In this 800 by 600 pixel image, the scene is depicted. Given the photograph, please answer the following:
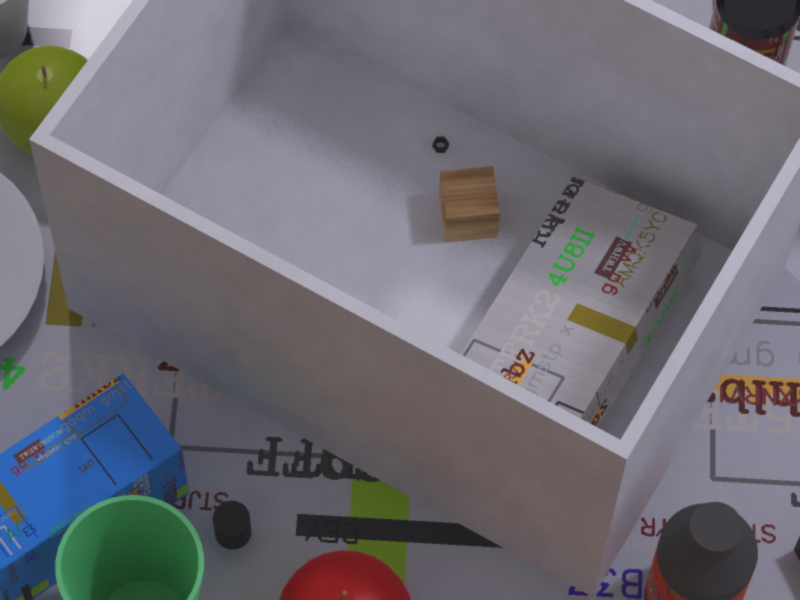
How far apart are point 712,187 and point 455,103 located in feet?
0.628

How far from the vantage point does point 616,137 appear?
1634 millimetres

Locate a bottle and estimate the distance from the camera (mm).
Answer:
(703, 555), 1468 mm

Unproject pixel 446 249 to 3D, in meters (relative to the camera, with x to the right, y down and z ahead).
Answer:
(0.030, -0.033, 1.671)

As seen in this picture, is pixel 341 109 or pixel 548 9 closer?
pixel 548 9

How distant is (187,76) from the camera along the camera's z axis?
63.72 inches

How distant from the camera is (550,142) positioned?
168.5 centimetres

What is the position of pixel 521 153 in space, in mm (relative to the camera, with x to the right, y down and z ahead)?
(80, -96, 1703)

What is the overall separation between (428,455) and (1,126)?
1.215ft

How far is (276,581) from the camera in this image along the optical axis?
5.167 ft

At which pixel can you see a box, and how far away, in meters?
(586,299), 1.606 meters

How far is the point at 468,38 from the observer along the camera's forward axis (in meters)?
1.632

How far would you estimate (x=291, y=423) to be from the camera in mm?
1606

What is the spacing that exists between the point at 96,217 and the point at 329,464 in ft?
0.748

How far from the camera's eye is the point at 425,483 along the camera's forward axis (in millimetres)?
1567

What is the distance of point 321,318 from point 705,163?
0.978ft

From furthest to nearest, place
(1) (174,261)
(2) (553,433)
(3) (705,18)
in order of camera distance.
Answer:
1. (3) (705,18)
2. (1) (174,261)
3. (2) (553,433)

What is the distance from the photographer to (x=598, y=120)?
162.9cm
